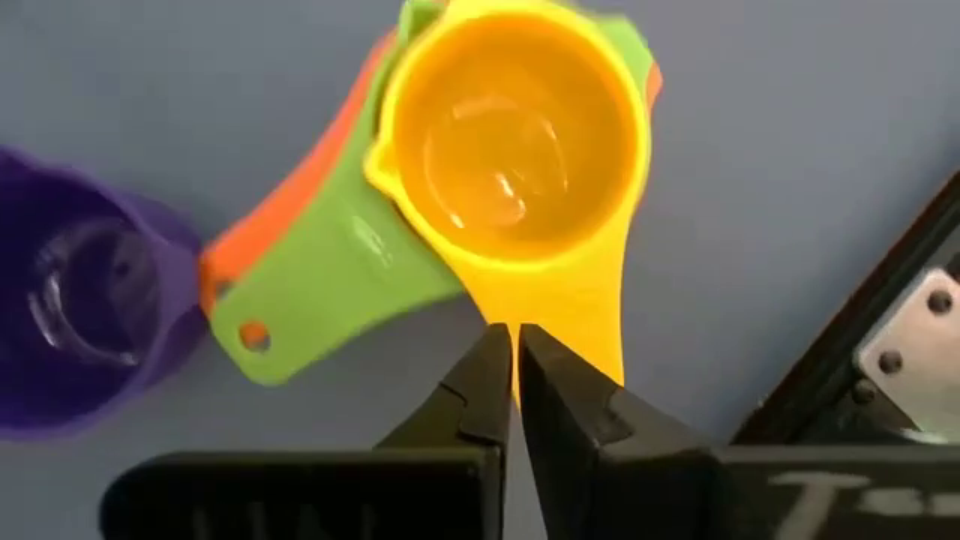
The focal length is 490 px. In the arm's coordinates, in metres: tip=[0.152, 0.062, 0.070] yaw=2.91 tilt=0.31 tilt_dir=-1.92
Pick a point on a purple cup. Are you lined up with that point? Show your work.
Purple cup: at (101, 315)
Spot straight below the gripper: (494, 305)
Gap right in the image ≈ -0.154 m
Gap up in the image ≈ -0.002 m
Image right, in the arm's axes = (cos(yaw), sin(yaw)) = (cos(2.91), sin(2.91)) = (-0.973, 0.230)
Image up, in the arm's axes = (-sin(yaw), cos(yaw)) = (-0.230, -0.973)
Move = gap right · image right + gap up · image up = -0.154 · (-0.973, 0.230) + (-0.002) · (-0.230, -0.973) = (0.150, -0.033) m
Target = tip + move = (0.152, 0.062) + (0.150, -0.033) = (0.302, 0.029) m
Distance to move = √(0.150² + (-0.033)²) = 0.154 m
Lined up (within 0.02 m)? 0.154 ≥ 0.02, so no
